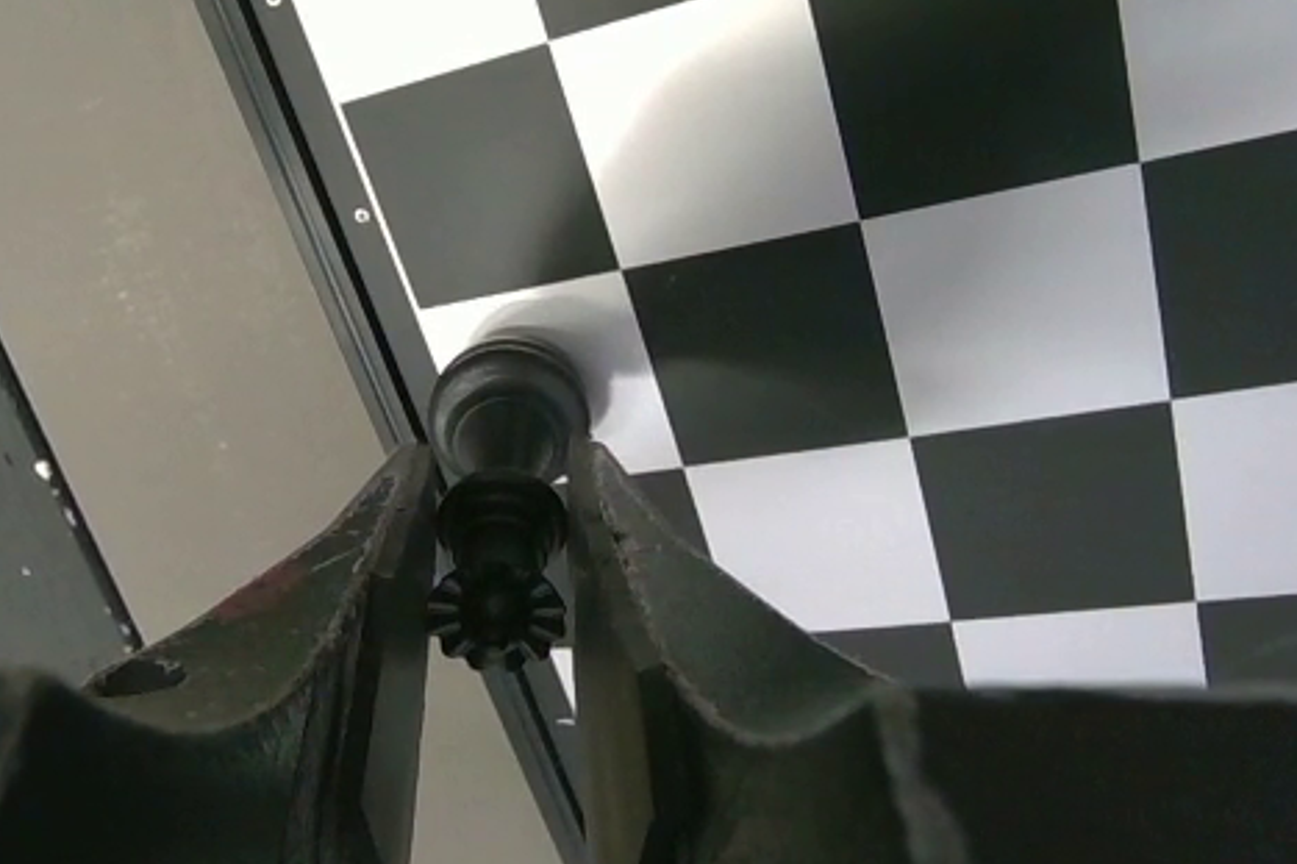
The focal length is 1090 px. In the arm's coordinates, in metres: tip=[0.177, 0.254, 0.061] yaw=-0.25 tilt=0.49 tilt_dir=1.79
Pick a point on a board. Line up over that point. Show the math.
Board: at (892, 59)
Spot straight below the gripper: (503, 465)
Gap right in the image ≈ 0.045 m
Gap up in the image ≈ 0.053 m
Image right, in the arm's axes = (cos(yaw), sin(yaw)) = (cos(-0.25), sin(-0.25)) = (0.969, -0.247)
Image up, in the arm's axes = (-sin(yaw), cos(yaw)) = (0.247, 0.969)
Move = gap right × image right + gap up × image up = 0.045 × (0.969, -0.247) + 0.053 × (0.247, 0.969) = (0.057, 0.040) m
Target = tip + move = (0.177, 0.254) + (0.057, 0.040) = (0.234, 0.294) m
Distance to move = √(0.057² + 0.040²) = 0.070 m
Lined up before moving (within 0.02 m)? 0.070 ≥ 0.02, so no
